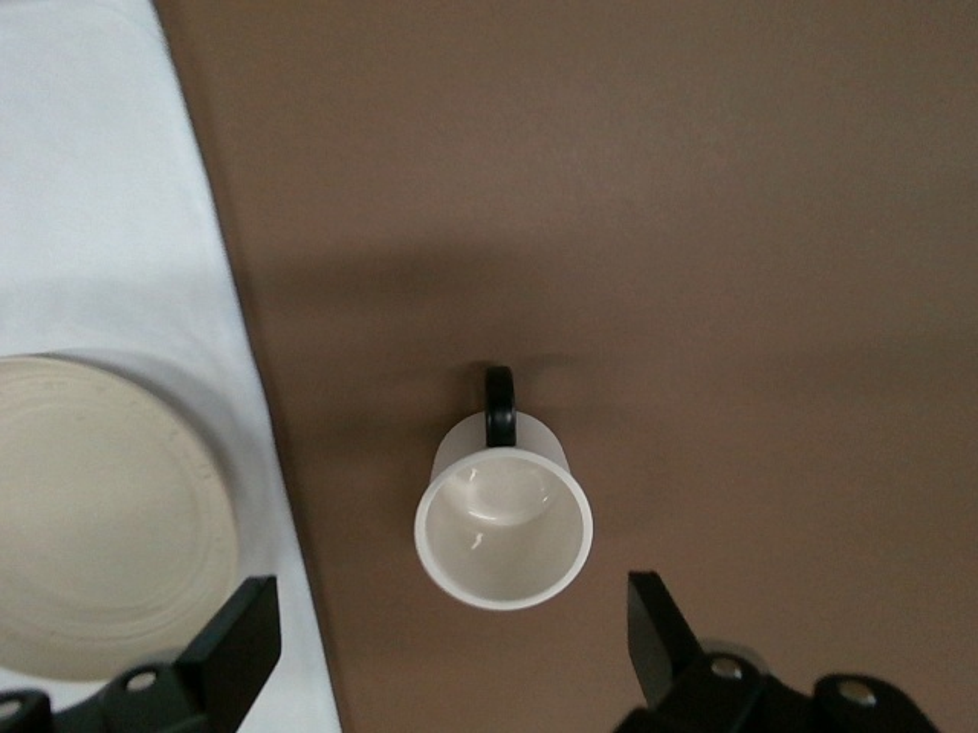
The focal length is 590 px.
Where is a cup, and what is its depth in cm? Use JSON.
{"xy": [505, 526], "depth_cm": 40.1}
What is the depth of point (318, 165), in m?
0.350
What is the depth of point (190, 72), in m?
0.337
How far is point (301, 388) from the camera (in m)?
0.384
